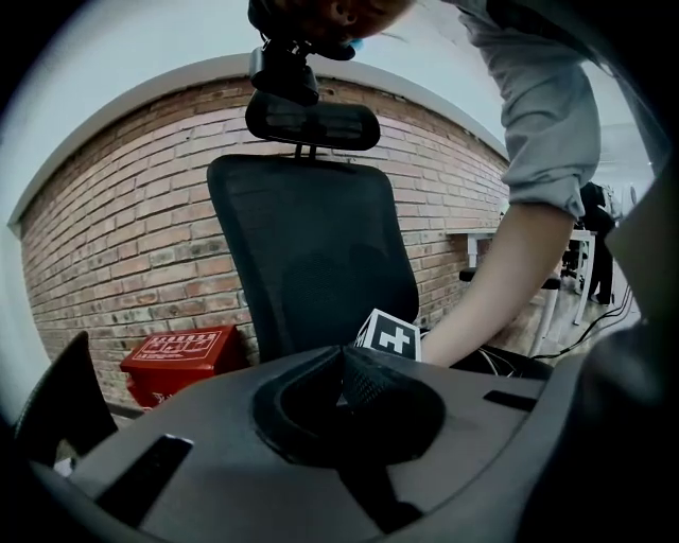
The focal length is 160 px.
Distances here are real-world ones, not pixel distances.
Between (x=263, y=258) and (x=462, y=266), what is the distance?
1.08m

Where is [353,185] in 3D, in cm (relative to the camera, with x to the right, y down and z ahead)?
(5.1, -25.8, 45.0)

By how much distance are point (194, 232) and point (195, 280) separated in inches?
6.56

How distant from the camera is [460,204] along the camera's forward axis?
0.78m

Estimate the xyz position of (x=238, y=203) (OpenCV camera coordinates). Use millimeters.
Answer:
(-233, -157, 324)

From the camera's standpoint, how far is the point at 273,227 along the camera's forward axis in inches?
13.85

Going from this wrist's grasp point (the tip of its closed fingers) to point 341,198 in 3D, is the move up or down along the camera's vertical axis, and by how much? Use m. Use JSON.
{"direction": "up", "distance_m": 0.255}

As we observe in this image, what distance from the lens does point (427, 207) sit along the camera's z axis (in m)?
0.70

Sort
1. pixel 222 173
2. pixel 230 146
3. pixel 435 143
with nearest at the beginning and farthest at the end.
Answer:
pixel 222 173, pixel 230 146, pixel 435 143

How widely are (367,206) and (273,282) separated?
0.35 metres

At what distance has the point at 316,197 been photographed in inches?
15.87

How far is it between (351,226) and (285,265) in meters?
0.21

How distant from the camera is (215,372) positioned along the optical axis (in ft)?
0.99

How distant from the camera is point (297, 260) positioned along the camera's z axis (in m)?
0.36

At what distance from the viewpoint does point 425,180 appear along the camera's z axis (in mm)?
673

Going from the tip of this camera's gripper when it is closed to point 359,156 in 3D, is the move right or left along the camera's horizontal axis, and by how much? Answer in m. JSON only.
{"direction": "right", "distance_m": 0.082}

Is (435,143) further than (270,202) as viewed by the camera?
Yes

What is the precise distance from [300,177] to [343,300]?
34.9 centimetres

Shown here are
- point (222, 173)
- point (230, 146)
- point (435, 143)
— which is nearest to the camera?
point (222, 173)

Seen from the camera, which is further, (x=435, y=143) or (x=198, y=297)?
(x=435, y=143)

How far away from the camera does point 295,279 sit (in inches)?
13.99

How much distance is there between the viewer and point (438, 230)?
74.2 centimetres

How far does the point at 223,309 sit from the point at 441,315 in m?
1.12

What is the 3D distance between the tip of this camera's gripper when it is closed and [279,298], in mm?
265

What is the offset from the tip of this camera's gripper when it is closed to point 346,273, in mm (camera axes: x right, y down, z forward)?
(16, -44, 295)

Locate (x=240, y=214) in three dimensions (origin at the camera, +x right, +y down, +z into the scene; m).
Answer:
(-0.223, -0.127, 0.324)
